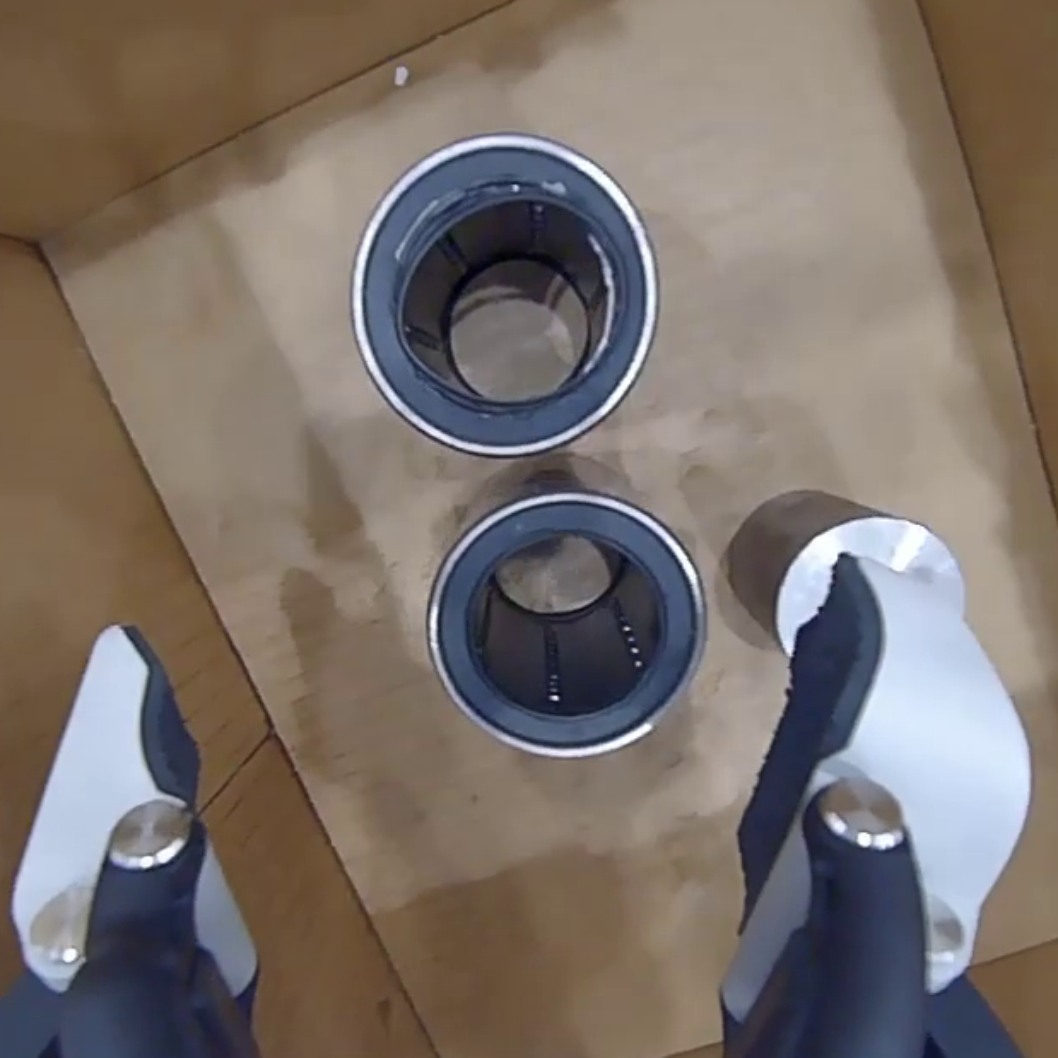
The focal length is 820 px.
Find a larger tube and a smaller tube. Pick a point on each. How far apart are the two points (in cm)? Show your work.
Larger tube: pixel (503, 294), depth ≈ 19.5 cm
Smaller tube: pixel (568, 623), depth ≈ 20.5 cm
Gap in the image plane ≈ 8.0 cm
Depth gap = 20.5 − 19.5 = 1.0 cm
Distance = √(gap in the image plane² + depth gap²) = √(8.0² + 1.0²) = 8.1 cm
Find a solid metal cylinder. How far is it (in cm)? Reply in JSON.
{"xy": [773, 561], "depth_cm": 17.4}
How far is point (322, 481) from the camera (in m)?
0.21
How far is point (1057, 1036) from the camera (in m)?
0.20
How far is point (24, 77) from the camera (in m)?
0.14
